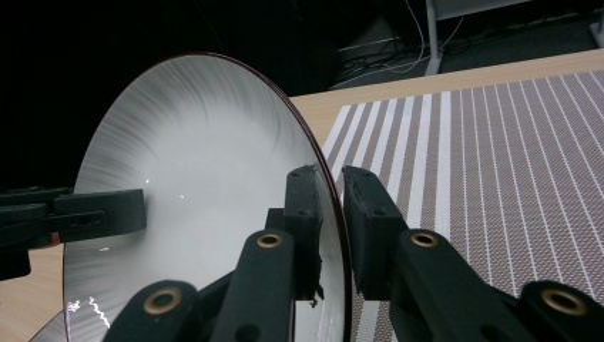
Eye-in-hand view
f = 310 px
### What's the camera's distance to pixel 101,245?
17.9 cm

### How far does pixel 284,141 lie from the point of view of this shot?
12.1 cm

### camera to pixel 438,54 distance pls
181.1 cm

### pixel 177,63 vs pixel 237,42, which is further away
pixel 237,42

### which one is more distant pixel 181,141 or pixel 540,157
pixel 540,157

